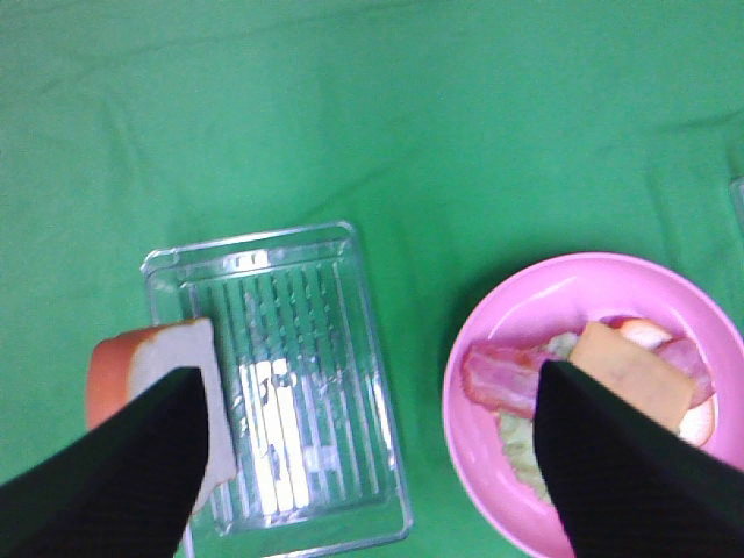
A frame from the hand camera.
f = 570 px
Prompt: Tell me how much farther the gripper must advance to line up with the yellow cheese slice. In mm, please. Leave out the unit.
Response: 216

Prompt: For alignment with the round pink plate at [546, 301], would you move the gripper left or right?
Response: right

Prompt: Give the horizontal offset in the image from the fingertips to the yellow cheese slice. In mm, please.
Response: 179 to the right

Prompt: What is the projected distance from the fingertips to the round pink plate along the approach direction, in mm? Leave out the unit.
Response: 262

